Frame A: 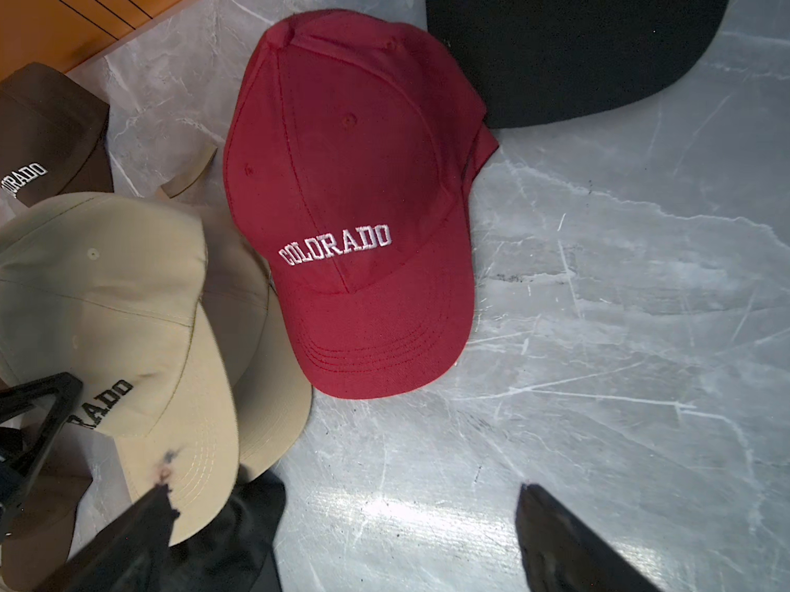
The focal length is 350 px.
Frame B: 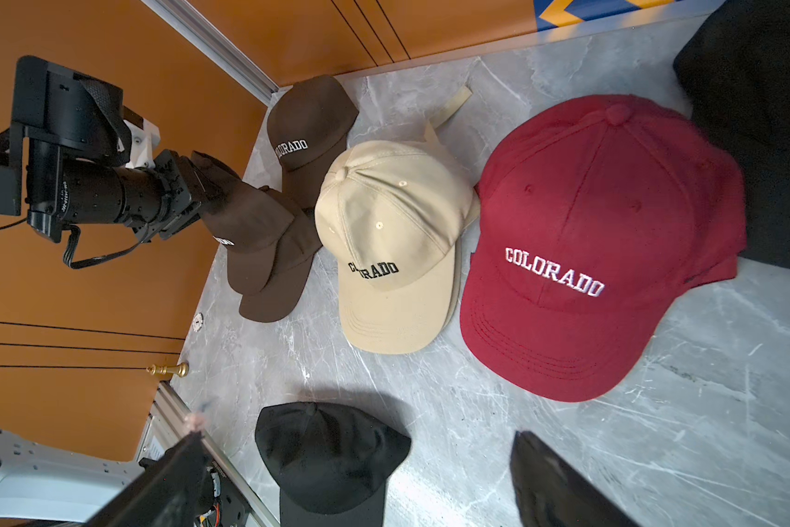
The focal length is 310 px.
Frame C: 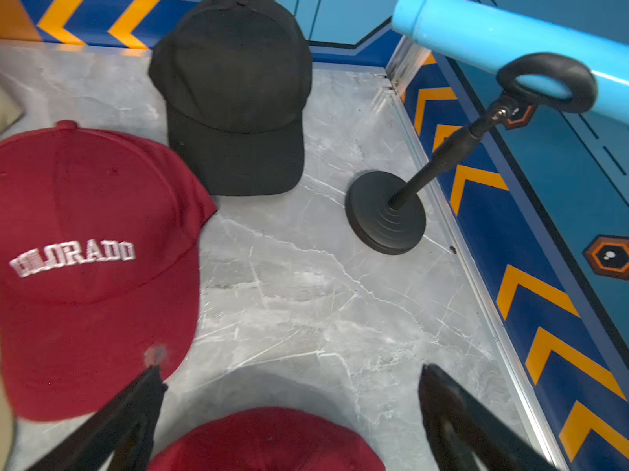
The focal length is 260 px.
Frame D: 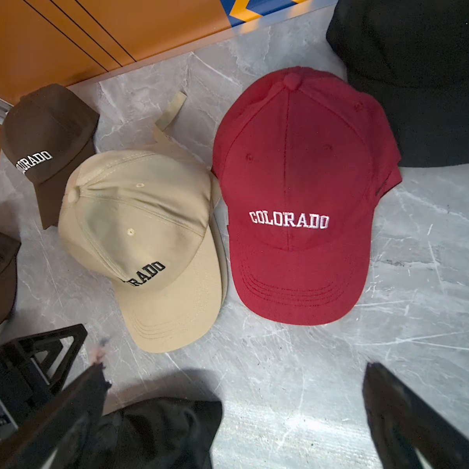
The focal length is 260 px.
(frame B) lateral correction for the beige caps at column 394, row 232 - right
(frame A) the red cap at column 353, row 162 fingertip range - 167 mm
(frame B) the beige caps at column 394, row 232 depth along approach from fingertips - 276 mm
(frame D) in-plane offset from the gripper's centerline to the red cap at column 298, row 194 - 56 mm right, 8 mm up
